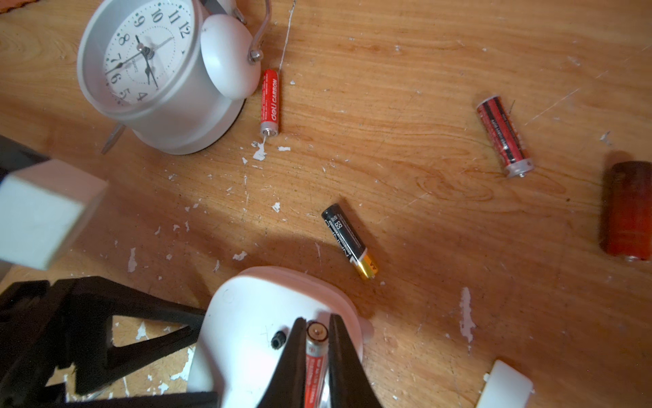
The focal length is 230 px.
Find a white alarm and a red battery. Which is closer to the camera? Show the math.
White alarm: pixel (168, 63), depth ≈ 16.1 cm
Red battery: pixel (503, 135), depth ≈ 13.6 cm
Compare the depths: 13.6 < 16.1
Closer: red battery
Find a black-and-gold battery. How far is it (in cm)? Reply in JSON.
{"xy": [345, 234], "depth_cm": 14.6}
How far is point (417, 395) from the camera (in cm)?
13.6
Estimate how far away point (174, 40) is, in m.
0.16
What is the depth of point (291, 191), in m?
0.17
